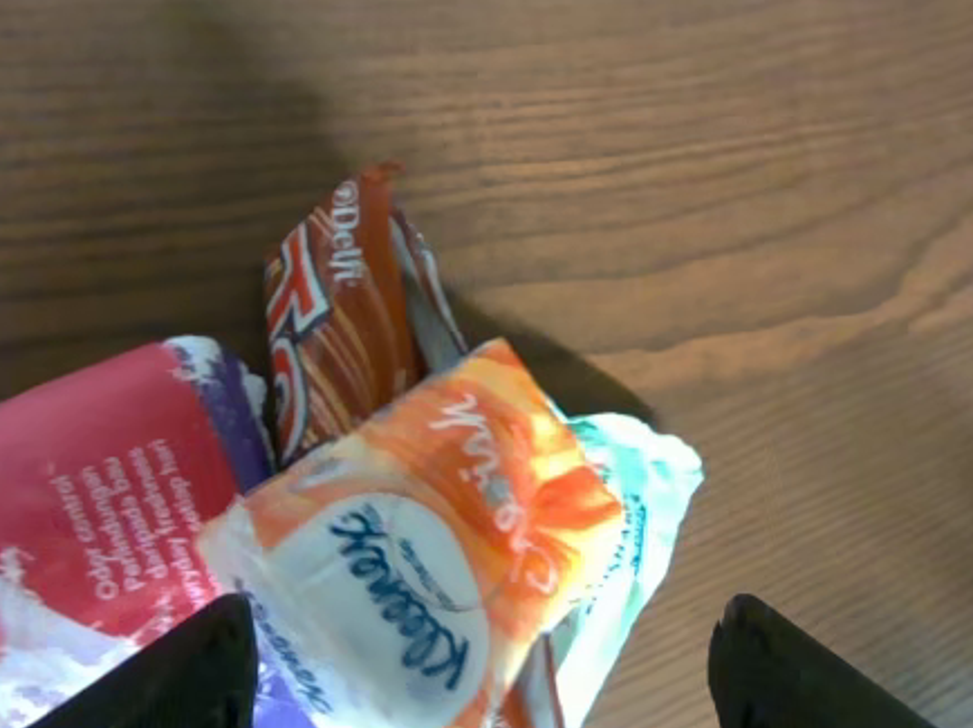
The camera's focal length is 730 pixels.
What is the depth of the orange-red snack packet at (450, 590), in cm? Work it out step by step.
Physical size ~ 4.8 cm
Edge pixels: (349, 436), (513, 685)
Size in the image = sqrt((513 - 349)**2 + (685 - 436)**2) = 298 px
Distance from the camera = focal length * physical size / size in the image = 730 * 4.8 / 298 = 11.8 cm
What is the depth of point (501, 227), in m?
0.225
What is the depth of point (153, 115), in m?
0.191
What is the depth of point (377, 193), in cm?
16.1
